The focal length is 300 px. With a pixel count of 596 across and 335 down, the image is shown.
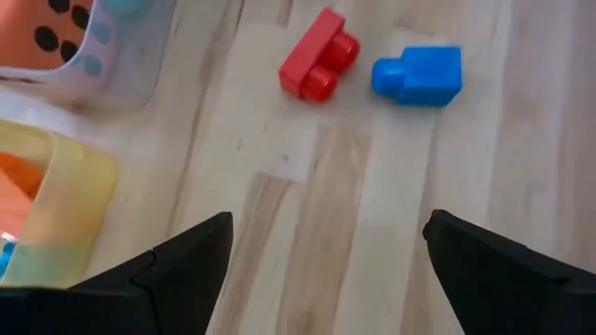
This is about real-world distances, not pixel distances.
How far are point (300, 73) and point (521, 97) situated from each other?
6.66 inches

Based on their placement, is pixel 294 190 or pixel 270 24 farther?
pixel 270 24

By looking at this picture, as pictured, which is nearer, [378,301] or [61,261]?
[378,301]

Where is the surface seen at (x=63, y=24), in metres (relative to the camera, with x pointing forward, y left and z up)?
(0.214, 0.170, 0.104)

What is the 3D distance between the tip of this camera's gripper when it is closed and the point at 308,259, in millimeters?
123

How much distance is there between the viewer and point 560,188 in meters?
0.213

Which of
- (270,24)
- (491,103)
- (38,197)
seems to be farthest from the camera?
(270,24)

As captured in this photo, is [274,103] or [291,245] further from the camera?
[274,103]

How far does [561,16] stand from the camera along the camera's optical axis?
0.766ft

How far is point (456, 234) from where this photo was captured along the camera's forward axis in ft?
0.282

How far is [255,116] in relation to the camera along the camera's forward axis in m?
0.247

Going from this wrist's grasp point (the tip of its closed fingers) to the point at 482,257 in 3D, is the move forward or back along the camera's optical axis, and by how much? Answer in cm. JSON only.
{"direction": "back", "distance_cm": 3.3}

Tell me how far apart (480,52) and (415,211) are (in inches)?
5.38

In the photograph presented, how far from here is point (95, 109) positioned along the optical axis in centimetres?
26.4

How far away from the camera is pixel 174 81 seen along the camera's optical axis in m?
0.260

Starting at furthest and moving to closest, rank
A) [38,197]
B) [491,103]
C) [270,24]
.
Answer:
[270,24] > [491,103] > [38,197]

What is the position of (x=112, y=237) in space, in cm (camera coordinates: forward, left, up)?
(24.3, 15.3, -5.5)

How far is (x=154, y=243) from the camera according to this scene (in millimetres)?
238

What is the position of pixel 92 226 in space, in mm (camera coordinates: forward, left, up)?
(246, 171, -46)

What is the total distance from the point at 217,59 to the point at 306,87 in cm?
9.2

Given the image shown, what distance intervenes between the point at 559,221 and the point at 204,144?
0.269 meters

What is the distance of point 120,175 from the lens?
25.1cm

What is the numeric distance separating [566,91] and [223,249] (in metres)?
0.271

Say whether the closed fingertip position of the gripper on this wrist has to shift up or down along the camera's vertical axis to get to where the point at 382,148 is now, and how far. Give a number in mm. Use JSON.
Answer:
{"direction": "up", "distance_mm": 36}

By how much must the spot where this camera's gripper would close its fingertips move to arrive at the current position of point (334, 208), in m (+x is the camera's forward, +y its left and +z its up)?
(0.118, -0.016, -0.010)

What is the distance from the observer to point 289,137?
24.1cm

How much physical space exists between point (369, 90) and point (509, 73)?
10.8 cm
